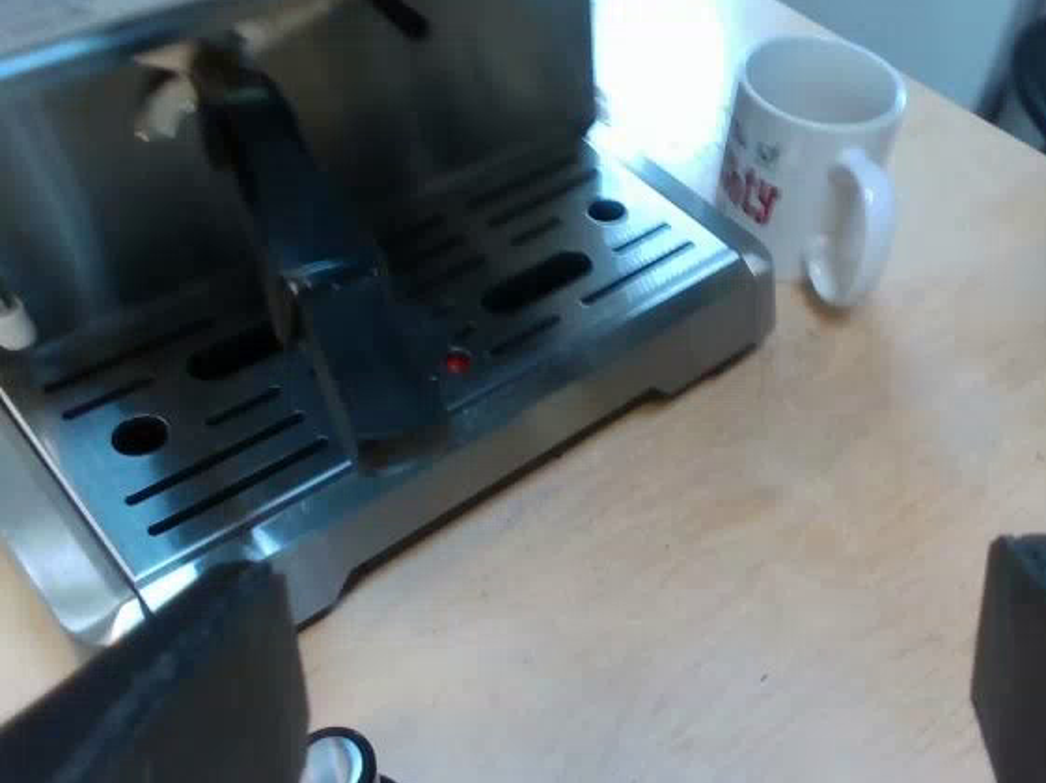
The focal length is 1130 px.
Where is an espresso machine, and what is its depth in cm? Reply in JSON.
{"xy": [332, 258], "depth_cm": 26.4}
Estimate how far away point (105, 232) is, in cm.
39.7
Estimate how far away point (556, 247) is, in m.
0.491
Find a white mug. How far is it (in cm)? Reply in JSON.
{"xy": [817, 107], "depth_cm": 58.2}
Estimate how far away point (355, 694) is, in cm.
39.8
